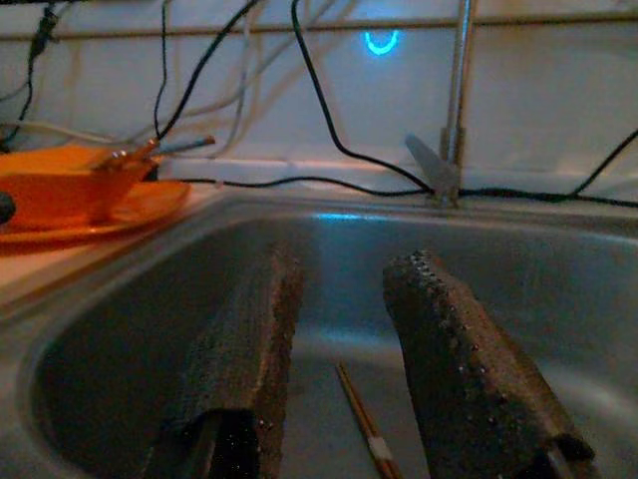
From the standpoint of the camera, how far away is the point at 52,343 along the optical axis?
0.697ft

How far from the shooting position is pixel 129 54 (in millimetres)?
532

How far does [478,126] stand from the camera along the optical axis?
0.469 meters

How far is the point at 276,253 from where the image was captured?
0.090 metres

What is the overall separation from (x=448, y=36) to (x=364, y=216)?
221 mm

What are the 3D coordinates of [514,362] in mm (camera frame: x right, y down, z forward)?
(32, 20, 64)

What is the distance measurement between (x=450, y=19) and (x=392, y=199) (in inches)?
8.06

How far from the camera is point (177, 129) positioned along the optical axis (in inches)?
21.37

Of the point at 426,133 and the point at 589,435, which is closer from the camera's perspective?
the point at 589,435

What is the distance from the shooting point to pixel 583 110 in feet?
1.438

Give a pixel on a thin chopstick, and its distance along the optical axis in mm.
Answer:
(364, 425), 371 mm

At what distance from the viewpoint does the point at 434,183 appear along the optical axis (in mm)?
432

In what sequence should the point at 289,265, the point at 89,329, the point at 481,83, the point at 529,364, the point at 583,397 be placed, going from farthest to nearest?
the point at 481,83
the point at 583,397
the point at 89,329
the point at 289,265
the point at 529,364

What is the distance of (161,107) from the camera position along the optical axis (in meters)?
0.539

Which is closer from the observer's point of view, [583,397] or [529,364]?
[529,364]

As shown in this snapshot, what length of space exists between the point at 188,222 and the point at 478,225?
0.296 metres

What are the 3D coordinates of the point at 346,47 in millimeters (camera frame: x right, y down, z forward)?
(35, -223, 468)

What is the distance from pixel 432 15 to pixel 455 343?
1.504 feet
